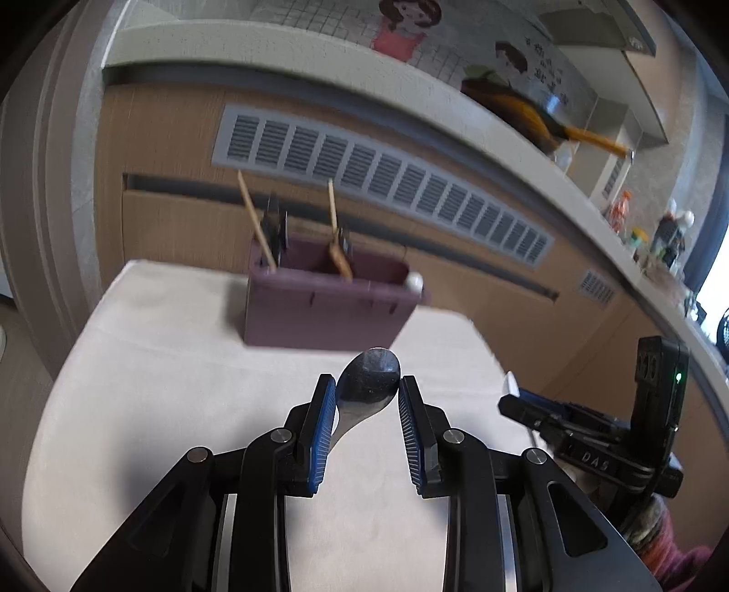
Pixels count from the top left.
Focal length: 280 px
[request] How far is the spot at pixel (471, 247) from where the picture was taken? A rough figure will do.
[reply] approximately 17 inches
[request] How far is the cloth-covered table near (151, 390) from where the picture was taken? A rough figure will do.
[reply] approximately 7 inches
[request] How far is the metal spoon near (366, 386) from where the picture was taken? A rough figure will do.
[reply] approximately 5 inches
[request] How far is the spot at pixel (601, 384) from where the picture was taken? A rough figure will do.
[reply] approximately 27 inches
